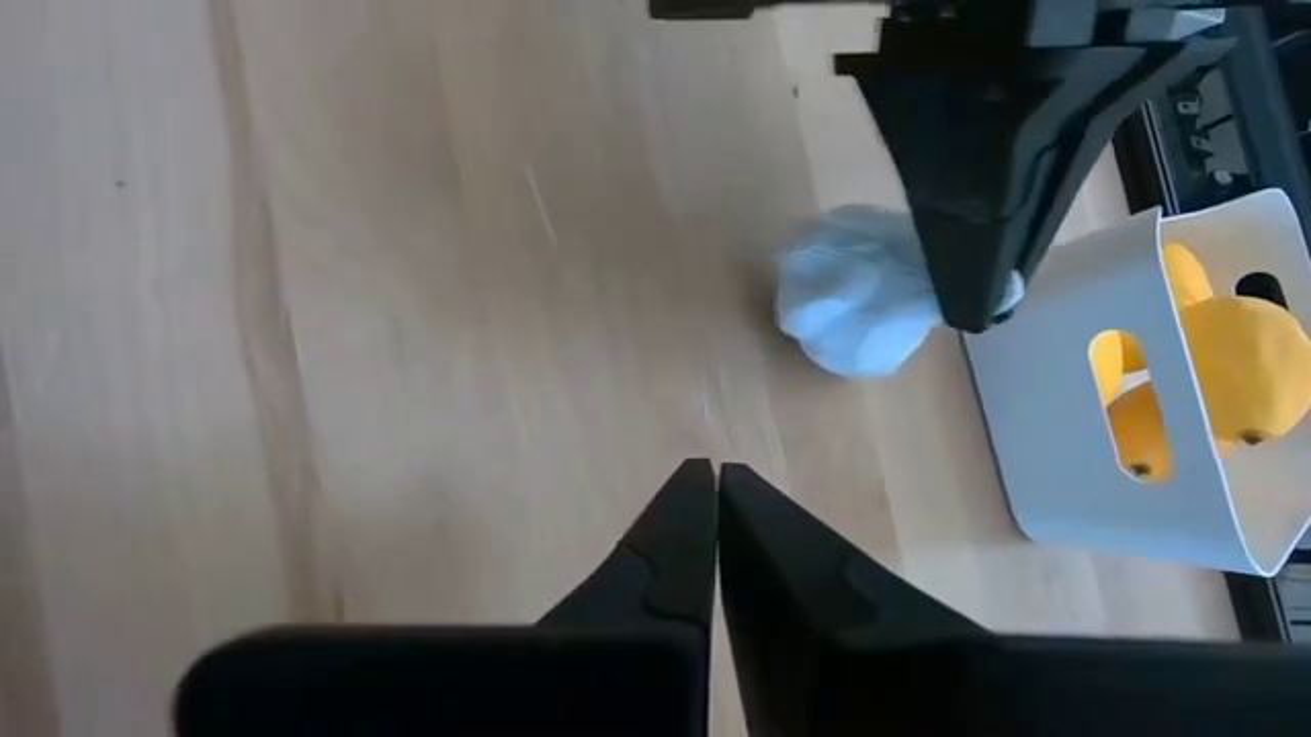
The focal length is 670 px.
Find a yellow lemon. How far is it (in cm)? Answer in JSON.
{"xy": [1250, 344], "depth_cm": 27.1}
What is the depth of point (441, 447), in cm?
16.2
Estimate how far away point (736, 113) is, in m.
0.24
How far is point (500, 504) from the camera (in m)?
0.17
